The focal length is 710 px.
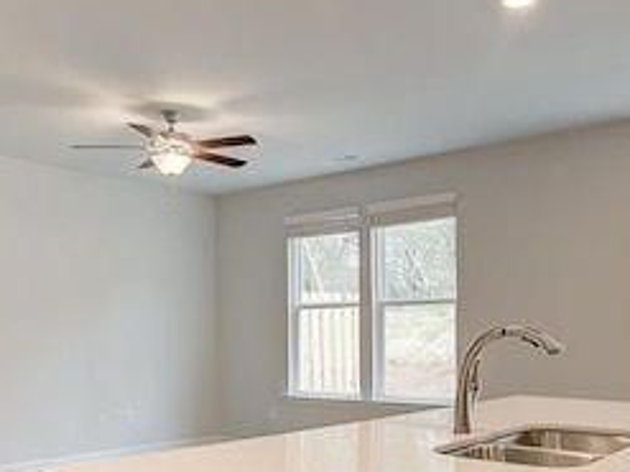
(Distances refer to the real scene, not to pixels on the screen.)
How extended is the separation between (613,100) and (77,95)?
129 inches

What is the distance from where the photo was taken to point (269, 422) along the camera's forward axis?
689 centimetres

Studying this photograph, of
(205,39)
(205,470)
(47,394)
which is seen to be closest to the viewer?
(205,470)

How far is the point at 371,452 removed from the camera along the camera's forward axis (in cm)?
175

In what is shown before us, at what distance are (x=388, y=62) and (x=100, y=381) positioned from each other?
3965mm

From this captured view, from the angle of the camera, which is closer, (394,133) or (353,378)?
(394,133)

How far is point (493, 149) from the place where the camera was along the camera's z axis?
564 cm

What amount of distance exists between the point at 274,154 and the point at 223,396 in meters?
2.76

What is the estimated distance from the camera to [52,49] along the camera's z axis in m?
3.75

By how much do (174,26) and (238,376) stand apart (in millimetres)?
4378

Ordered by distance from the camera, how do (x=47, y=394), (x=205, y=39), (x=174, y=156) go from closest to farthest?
(x=205, y=39) < (x=174, y=156) < (x=47, y=394)

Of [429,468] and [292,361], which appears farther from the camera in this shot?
[292,361]

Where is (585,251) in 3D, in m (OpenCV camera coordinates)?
(1.92, 0.13, 5.05)

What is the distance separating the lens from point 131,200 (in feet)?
21.9

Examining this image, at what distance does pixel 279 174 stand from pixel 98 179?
5.27ft

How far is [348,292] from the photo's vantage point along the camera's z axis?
655 cm

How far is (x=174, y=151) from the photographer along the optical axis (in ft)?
14.9

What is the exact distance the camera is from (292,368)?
22.2 feet

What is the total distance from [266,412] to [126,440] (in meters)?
1.37

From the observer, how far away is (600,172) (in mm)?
5041

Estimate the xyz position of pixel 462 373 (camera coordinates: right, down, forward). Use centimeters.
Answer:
(44, 42, 208)

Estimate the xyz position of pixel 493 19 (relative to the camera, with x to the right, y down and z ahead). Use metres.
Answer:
(0.82, -0.96, 3.41)

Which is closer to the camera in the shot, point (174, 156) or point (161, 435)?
point (174, 156)
